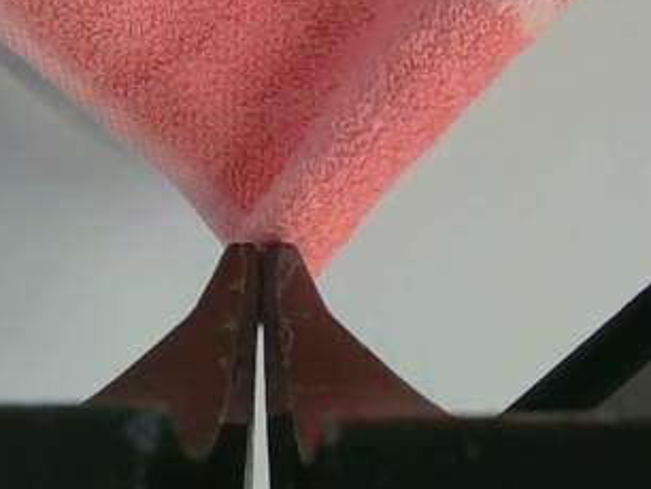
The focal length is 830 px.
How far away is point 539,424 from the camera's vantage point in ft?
0.119

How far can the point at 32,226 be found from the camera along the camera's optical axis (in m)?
0.196

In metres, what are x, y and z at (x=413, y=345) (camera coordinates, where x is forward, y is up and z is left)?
(0.258, -0.029, -0.026)

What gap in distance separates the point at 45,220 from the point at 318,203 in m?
0.077

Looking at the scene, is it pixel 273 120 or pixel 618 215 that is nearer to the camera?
pixel 273 120

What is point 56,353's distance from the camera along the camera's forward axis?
21.9 cm

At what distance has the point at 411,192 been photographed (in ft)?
0.744

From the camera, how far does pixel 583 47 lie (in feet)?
0.720

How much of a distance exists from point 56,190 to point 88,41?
0.169 ft

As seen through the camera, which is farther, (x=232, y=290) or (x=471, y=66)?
(x=471, y=66)

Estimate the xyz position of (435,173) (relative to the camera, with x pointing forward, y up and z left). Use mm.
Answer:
(226, 20, -29)

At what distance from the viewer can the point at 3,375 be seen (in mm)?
217

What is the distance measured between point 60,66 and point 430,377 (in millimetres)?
159

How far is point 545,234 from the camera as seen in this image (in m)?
0.251

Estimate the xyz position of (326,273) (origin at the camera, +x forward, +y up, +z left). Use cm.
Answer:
(23.3, -0.7, 0.0)

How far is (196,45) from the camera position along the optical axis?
0.527ft

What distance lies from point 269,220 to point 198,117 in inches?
1.00

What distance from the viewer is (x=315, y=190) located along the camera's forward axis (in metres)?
0.157

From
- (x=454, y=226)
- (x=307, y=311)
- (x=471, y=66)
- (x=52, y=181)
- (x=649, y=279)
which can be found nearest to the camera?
(x=307, y=311)

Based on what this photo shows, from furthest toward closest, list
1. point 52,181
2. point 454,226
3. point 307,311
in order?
point 454,226, point 52,181, point 307,311

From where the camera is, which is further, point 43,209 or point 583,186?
point 583,186

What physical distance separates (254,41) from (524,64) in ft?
0.279

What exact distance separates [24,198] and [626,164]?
6.58 inches
